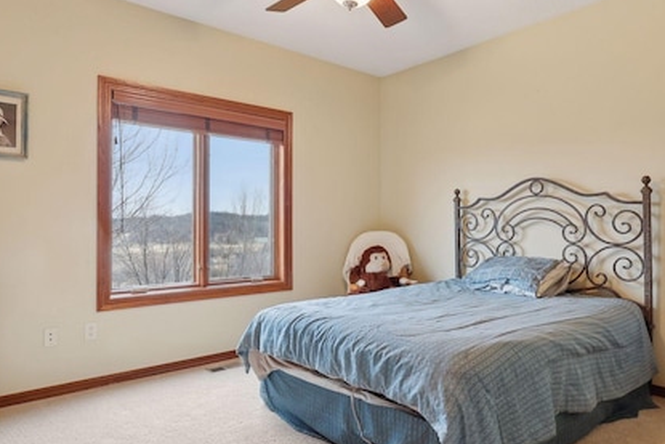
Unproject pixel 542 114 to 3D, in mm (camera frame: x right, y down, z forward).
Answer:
(1605, -822, 3503)

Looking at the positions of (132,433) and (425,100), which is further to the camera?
(425,100)

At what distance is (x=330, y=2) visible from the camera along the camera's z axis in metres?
3.23

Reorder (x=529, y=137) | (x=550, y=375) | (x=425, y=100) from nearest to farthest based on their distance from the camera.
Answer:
1. (x=550, y=375)
2. (x=529, y=137)
3. (x=425, y=100)

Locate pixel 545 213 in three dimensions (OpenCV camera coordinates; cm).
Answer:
(162, -6, 349)

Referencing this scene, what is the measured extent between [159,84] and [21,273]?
1543 mm

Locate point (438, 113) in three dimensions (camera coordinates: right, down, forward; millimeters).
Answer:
(977, -1007, 4251)

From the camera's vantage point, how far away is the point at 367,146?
15.5ft

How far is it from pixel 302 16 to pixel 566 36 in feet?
6.39

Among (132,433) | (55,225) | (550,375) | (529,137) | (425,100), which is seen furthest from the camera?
(425,100)

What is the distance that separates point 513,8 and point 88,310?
3578 mm

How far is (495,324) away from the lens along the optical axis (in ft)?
7.43

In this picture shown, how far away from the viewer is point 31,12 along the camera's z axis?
2891 mm

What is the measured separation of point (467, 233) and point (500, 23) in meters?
1.70

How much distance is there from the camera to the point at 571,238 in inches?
132

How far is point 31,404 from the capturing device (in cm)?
286

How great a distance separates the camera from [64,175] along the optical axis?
9.95ft

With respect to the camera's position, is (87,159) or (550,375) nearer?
(550,375)

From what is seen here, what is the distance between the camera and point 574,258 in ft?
10.9

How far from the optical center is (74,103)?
3064mm

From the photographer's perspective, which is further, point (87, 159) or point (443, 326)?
point (87, 159)

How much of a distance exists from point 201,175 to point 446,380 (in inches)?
105

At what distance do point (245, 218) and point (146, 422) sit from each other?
184 centimetres
